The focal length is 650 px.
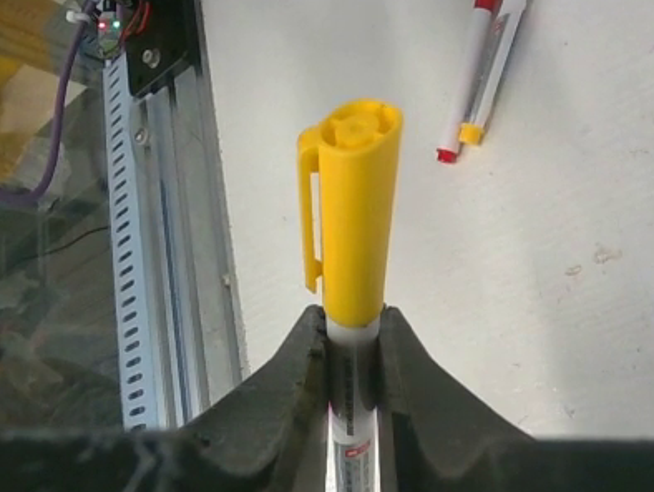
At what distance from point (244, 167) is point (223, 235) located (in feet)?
0.143

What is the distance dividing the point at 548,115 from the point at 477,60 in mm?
44

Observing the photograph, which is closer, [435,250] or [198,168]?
[435,250]

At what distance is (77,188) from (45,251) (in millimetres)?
66

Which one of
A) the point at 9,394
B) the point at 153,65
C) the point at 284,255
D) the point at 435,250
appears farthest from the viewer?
the point at 9,394

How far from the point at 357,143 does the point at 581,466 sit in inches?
2.42

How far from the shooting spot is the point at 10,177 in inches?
24.63

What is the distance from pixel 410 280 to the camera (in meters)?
0.302

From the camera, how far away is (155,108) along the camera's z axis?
467mm

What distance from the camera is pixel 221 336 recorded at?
0.386 meters

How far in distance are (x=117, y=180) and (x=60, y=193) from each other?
0.307 ft

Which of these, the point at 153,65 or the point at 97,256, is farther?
the point at 97,256

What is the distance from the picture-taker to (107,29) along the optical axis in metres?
0.524

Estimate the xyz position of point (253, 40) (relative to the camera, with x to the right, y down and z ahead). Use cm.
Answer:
(-4.6, -12.8, 40.4)

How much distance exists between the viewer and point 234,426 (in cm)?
8.2

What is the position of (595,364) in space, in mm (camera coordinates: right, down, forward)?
(102, 45, 241)

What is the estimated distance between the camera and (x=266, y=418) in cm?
8.4

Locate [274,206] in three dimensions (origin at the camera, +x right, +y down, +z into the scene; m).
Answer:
(-0.029, -0.022, 0.369)

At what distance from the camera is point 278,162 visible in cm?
37.3

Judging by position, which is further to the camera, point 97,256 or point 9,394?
point 9,394

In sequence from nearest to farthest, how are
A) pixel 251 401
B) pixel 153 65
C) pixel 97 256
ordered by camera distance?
pixel 251 401 → pixel 153 65 → pixel 97 256

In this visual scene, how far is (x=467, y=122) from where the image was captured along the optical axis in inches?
11.36

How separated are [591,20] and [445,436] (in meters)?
0.240
